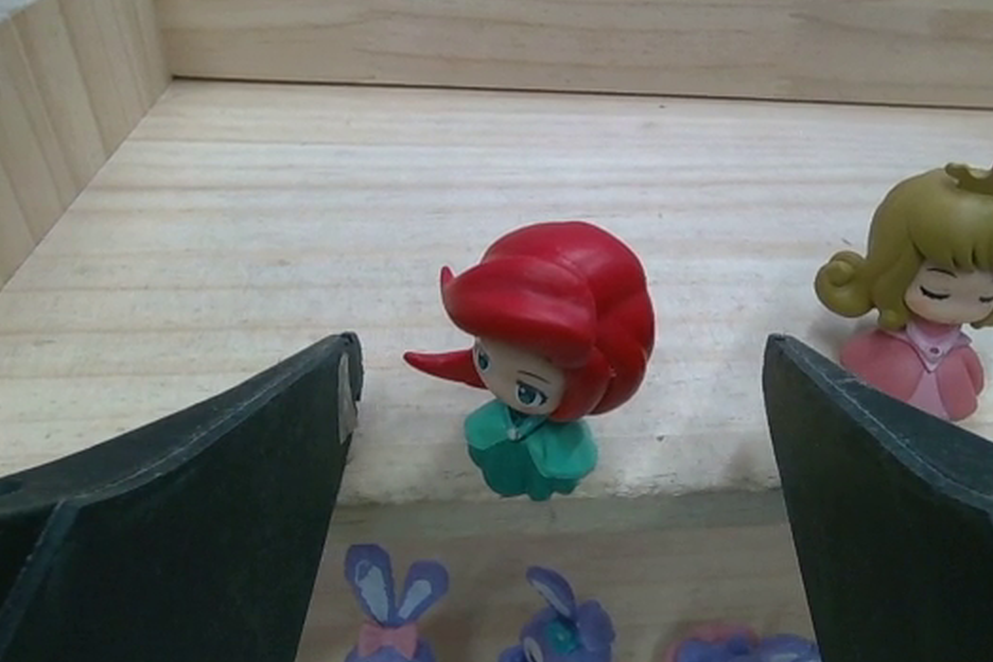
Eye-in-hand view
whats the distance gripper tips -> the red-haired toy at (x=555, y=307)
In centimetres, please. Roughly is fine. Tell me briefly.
That's about 4 centimetres.
